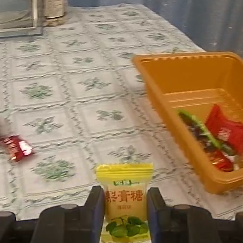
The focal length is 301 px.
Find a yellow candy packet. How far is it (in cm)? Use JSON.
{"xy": [124, 200], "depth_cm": 14.5}
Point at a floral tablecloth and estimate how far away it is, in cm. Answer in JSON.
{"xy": [63, 91], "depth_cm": 48.8}
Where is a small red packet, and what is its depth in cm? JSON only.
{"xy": [16, 146], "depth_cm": 36.0}
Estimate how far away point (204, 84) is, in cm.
53.1
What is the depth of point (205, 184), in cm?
34.9
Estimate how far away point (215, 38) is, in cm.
108.5
